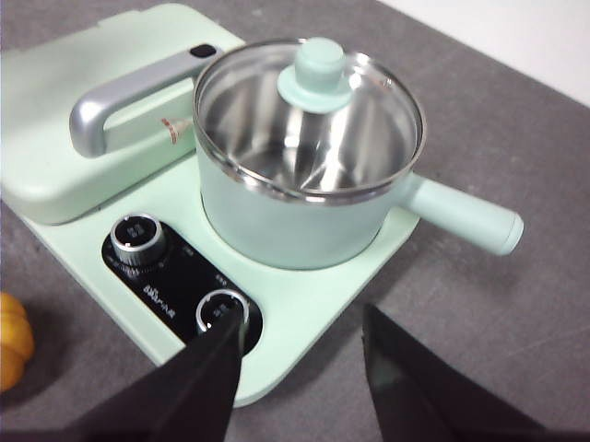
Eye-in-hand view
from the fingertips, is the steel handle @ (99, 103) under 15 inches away yes
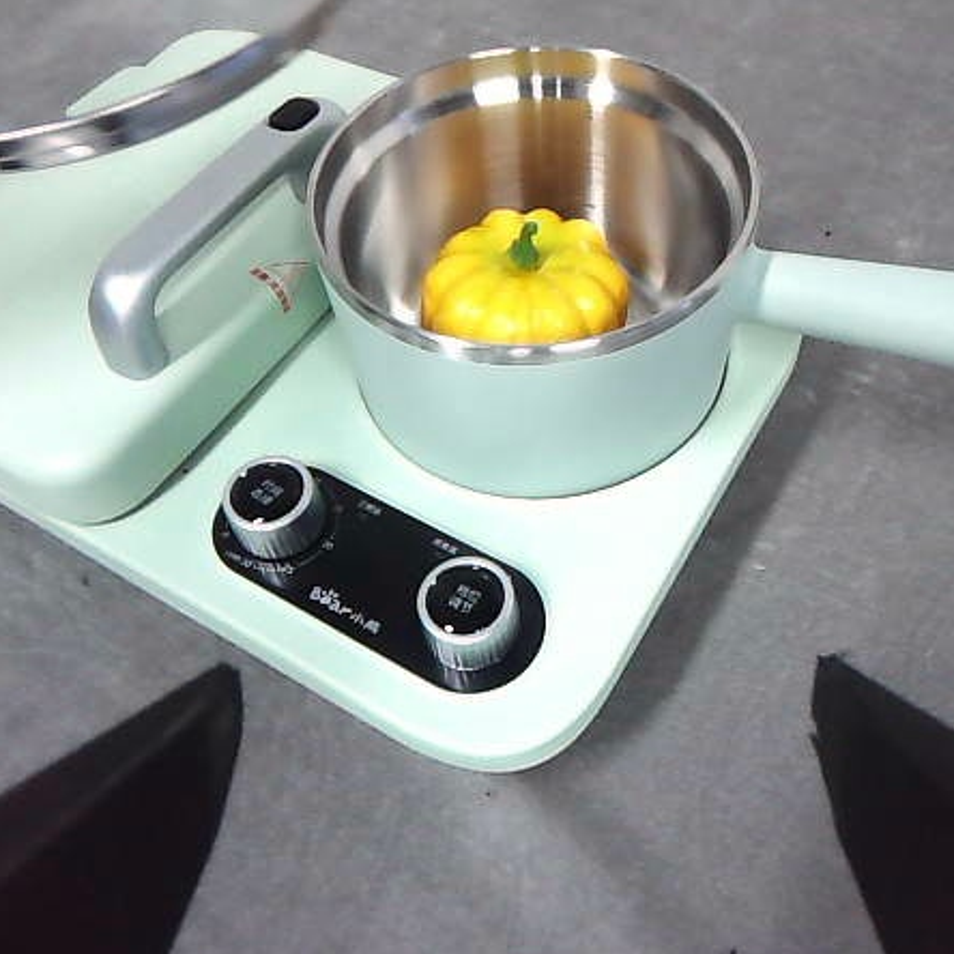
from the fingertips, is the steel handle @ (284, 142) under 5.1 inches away no
